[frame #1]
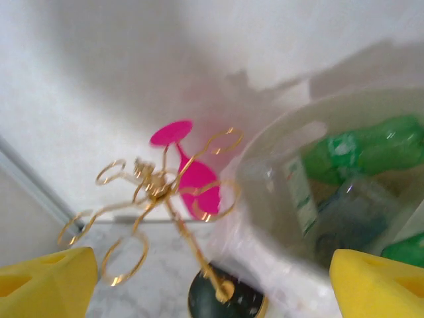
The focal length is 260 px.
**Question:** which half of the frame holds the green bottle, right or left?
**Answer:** right

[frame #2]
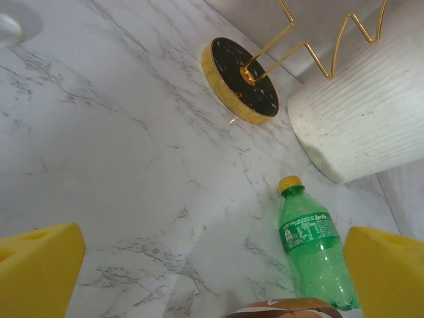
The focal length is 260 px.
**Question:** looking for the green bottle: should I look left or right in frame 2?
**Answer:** right

